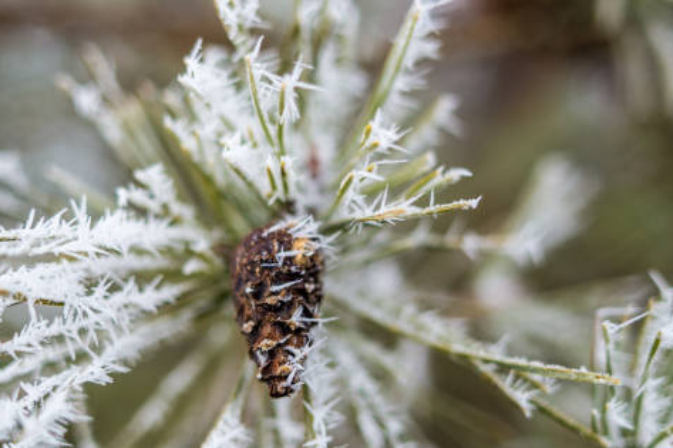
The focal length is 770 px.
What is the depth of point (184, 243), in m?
0.127
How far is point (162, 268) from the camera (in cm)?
12.8
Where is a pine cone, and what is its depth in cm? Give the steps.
Pixel: (278, 300)
Edge pixels: (276, 225), (279, 396)
Size in pixels = sqrt((279 - 276)**2 + (396 - 225)**2) = 171 px
Physical size ~ 2.5 cm
Distance from the camera = focal length * physical size / size in pixels = 770 * 2.5 / 171 = 11.3 cm
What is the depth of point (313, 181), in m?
0.129
